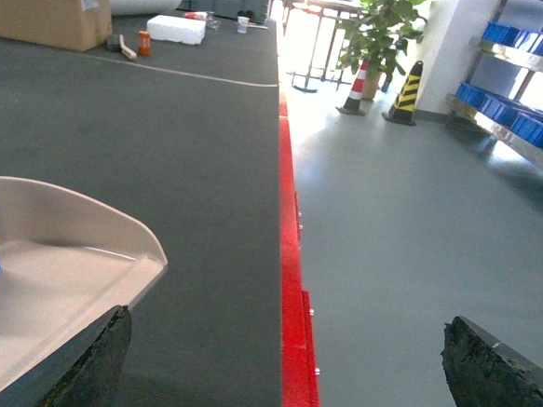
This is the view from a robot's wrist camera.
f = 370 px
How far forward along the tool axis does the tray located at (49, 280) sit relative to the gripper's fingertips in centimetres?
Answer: 14.2 cm
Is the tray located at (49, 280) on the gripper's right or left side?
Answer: left
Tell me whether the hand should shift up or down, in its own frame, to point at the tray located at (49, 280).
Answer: down
